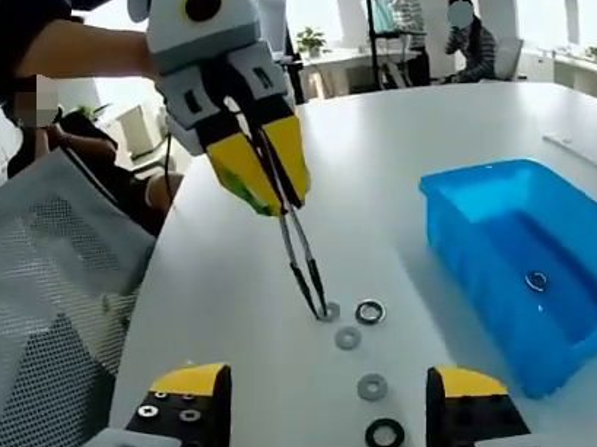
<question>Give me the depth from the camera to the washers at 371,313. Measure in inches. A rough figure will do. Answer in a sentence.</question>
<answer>The distance between the lens and the washers at 371,313 is 7 inches.</answer>
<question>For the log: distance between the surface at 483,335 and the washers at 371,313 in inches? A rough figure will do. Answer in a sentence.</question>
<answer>A string stretched from the surface at 483,335 to the washers at 371,313 would measure 3 inches.</answer>
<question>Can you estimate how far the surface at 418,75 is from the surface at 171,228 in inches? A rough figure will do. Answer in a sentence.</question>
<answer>The straight-line distance between the surface at 171,228 and the surface at 418,75 is 96 inches.</answer>
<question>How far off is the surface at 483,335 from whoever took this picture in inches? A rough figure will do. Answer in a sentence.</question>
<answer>The distance from the camera to the surface at 483,335 comes out to 6 inches.</answer>
